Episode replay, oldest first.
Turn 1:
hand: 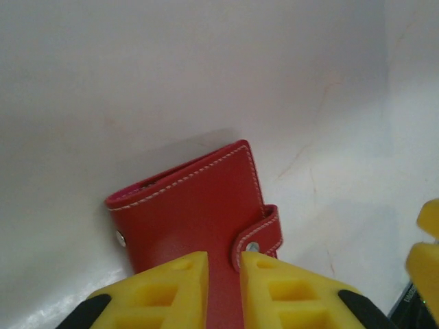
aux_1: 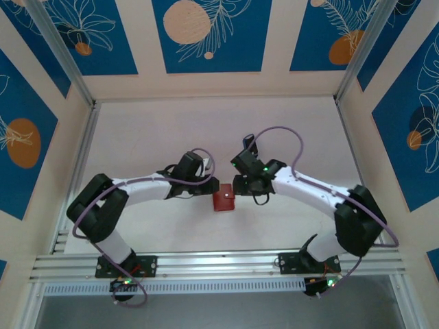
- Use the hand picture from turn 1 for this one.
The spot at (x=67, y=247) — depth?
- 0.102 m
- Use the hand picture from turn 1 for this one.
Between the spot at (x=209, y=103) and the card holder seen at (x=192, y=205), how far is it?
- 0.054 m
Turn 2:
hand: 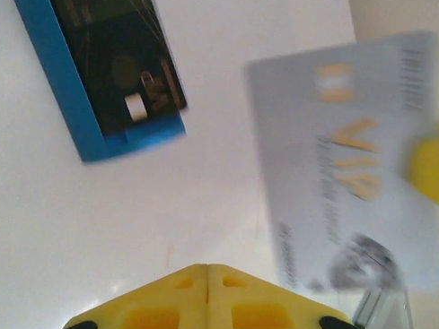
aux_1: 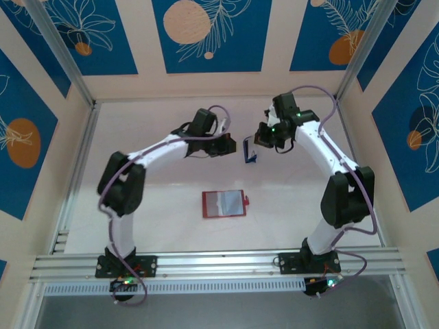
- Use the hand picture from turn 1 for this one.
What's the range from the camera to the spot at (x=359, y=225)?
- 0.254 m
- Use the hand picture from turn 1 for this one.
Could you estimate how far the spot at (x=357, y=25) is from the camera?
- 0.232 m
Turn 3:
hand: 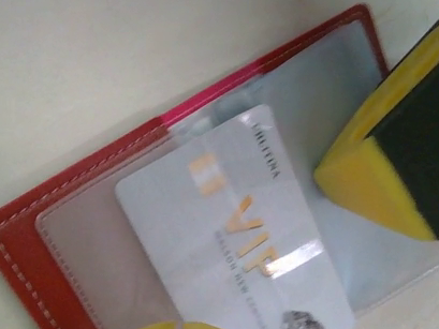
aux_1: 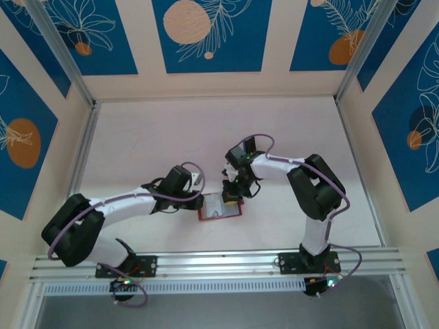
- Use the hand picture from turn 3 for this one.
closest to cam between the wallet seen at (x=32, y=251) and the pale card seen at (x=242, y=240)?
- the wallet
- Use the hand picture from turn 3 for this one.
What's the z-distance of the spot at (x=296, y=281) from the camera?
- 0.145 m
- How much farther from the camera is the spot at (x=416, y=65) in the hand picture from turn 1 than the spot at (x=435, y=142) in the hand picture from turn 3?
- 0.216 m
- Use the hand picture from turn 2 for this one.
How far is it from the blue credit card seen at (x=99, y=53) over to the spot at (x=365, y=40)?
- 0.474 m
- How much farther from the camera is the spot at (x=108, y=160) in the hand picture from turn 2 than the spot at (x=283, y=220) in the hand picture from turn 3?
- 0.047 m
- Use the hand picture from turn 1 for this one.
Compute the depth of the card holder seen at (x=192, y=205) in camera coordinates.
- 0.118 m
